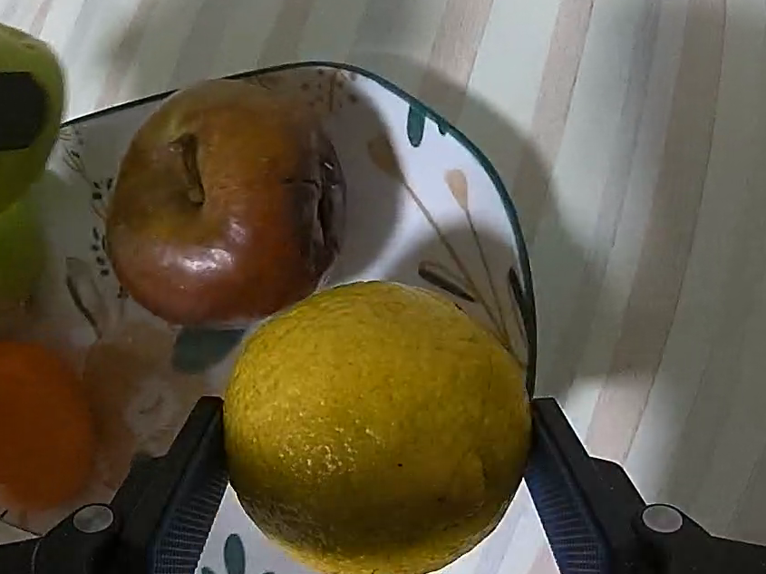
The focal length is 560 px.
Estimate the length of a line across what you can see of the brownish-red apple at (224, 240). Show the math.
Physical span ≈ 6.0 cm
Edge pixels: (224, 80), (224, 327)
Apparent span = 327 − 80 = 247 px
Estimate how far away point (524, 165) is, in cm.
16.5
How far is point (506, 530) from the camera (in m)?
0.153
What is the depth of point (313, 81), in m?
0.158
